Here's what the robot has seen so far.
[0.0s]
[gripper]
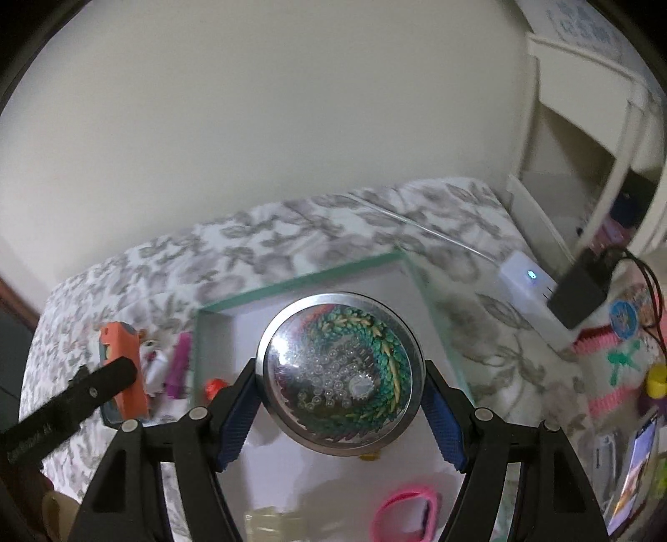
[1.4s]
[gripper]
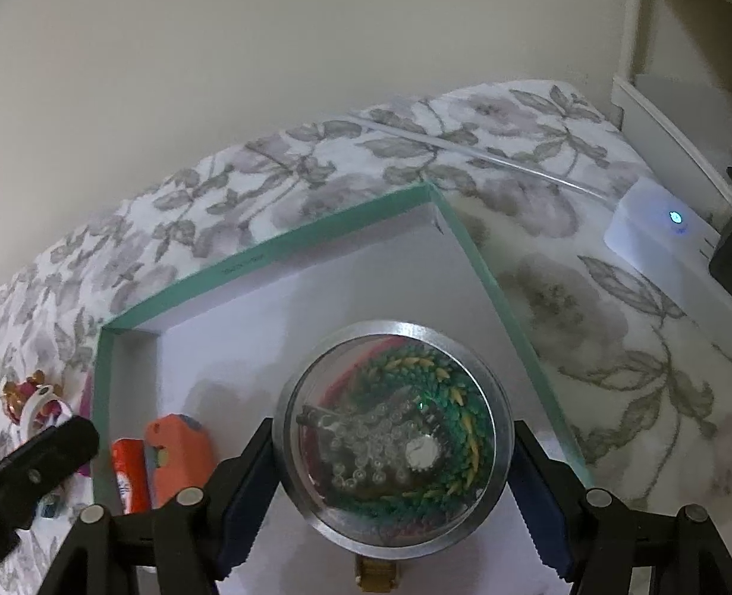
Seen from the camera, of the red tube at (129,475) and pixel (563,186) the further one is pixel (563,186).
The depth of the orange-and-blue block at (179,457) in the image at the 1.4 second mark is 14.6 cm.
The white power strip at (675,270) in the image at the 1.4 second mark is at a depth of 14.4 cm.
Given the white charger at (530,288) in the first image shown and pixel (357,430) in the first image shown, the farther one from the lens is the white charger at (530,288) in the first image shown.
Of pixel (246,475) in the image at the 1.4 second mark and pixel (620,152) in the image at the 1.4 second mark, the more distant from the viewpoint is pixel (620,152) in the image at the 1.4 second mark.
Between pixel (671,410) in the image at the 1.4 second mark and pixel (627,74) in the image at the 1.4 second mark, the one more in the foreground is pixel (671,410) in the image at the 1.4 second mark.
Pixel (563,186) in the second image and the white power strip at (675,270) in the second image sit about 9.6 cm from each other.
